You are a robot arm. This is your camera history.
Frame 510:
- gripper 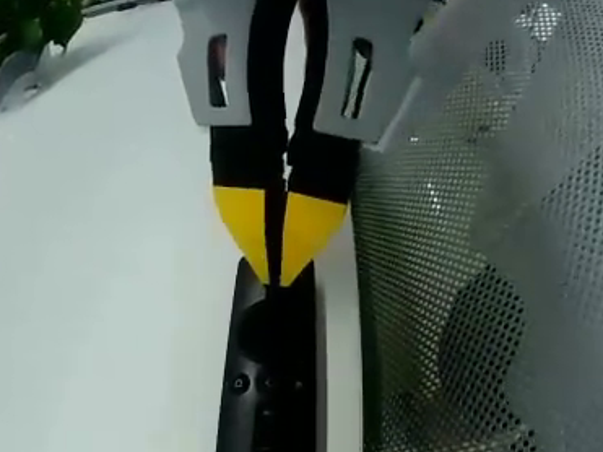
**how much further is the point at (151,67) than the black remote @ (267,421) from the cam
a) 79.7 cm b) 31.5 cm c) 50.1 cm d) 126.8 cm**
b)

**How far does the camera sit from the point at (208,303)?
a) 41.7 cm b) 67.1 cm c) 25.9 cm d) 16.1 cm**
d)

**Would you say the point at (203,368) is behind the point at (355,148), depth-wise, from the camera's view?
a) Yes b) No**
a)

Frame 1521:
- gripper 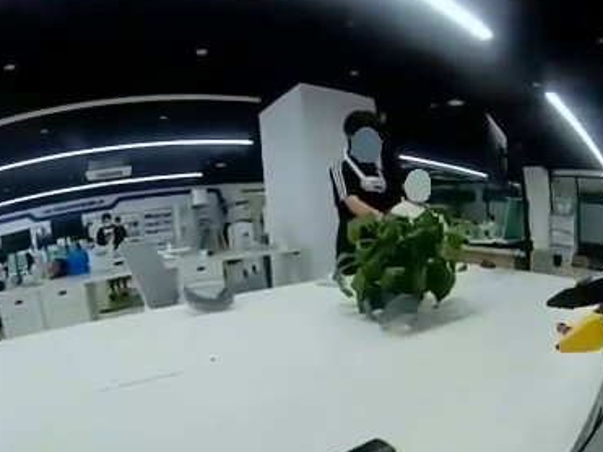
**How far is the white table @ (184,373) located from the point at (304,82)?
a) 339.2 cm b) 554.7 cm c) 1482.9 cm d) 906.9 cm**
a)

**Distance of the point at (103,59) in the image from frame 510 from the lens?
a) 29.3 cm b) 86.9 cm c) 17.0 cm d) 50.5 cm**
d)

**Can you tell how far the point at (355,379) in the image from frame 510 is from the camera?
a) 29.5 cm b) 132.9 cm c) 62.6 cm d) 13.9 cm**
d)

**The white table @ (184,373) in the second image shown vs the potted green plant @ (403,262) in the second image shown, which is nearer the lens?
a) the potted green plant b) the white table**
b)

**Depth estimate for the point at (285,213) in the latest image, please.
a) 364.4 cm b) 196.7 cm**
a)

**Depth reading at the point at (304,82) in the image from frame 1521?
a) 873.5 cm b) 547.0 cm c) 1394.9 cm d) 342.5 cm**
d)

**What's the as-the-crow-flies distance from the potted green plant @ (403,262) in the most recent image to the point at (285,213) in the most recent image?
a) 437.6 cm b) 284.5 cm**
b)

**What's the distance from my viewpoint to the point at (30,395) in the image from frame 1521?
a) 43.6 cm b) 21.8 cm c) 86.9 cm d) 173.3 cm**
a)

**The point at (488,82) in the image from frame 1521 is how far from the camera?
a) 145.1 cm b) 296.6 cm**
b)

